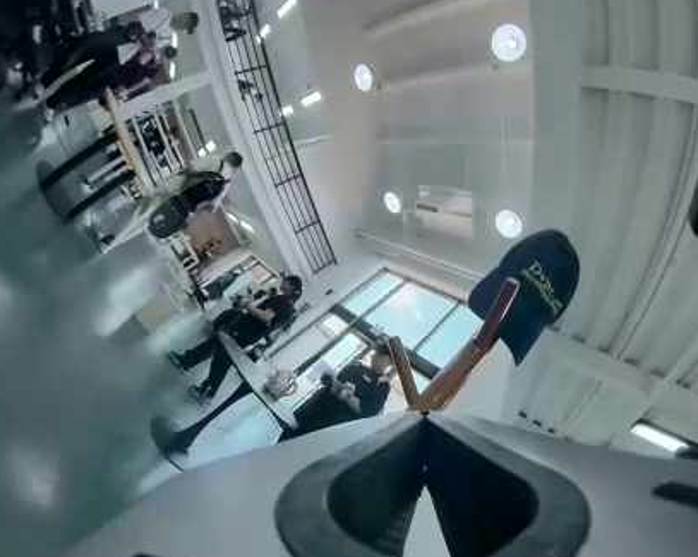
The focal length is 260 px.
How far is the spot at pixel column 324, row 155 from where the picture was taken?
Close to 6.35 m.
Can you tell how far the cap seen at column 534, row 285 is from the camera?
Maybe 0.30 m.
The rack peg seen at column 460, row 365 is how far from the camera?
Looks like 0.29 m.
How far does the camera sit from the spot at pixel column 431, row 393?
Roughly 0.24 m.
Estimate how far from the lens the spot at pixel column 445, row 52 is.
3.78 m.
